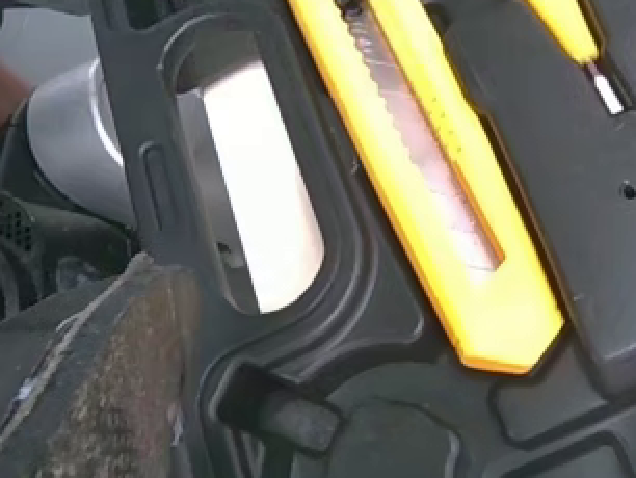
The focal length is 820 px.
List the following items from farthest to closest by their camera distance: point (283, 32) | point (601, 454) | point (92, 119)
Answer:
point (92, 119) > point (283, 32) > point (601, 454)

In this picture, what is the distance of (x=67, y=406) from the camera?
0.07m

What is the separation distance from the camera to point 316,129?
0.628 feet

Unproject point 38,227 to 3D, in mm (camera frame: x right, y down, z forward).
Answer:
(-111, -5, 343)

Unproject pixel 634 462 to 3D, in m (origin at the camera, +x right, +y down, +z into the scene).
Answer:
(0.061, 0.044, 0.153)

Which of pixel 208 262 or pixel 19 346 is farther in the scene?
pixel 208 262

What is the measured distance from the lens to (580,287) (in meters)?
0.16

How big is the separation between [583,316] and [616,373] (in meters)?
0.01

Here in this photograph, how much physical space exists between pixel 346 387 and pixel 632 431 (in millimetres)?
60

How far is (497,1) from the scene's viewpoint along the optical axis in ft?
0.67

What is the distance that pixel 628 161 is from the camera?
0.17m

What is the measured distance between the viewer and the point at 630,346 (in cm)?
15.3

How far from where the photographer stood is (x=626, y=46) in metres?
0.18

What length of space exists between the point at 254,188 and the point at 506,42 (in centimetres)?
7.3

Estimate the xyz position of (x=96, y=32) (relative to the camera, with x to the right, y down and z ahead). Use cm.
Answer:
(-5.8, -5.5, 22.1)

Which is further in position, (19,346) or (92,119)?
(92,119)

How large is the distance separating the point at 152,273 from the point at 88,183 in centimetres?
32.2

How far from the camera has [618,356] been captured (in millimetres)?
153

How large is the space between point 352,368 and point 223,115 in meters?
0.08

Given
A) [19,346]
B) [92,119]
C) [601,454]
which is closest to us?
[19,346]

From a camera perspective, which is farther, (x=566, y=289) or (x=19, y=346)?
(x=566, y=289)

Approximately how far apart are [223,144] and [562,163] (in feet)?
0.28

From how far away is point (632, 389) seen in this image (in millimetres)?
156
